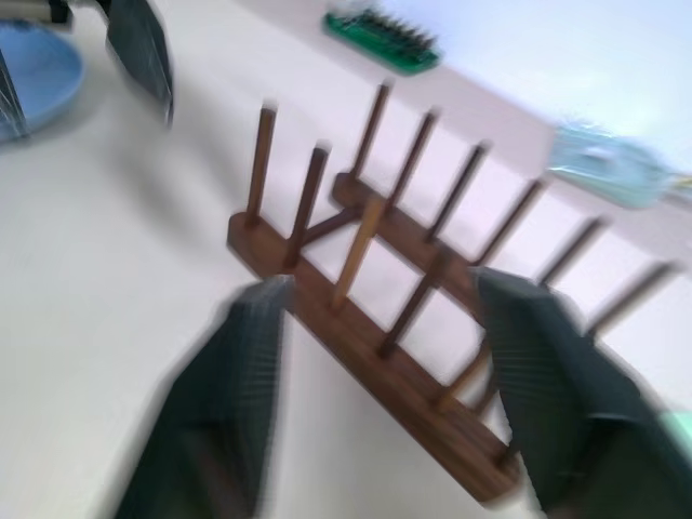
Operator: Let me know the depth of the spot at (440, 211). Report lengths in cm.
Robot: 28.6 centimetres
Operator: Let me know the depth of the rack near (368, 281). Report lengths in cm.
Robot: 28.2 centimetres
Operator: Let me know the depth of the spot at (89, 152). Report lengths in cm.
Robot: 29.4 centimetres
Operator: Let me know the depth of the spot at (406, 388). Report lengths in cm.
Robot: 21.5 centimetres
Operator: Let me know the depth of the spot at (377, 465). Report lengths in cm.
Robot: 20.3 centimetres
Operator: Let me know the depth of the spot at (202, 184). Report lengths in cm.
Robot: 30.5 centimetres
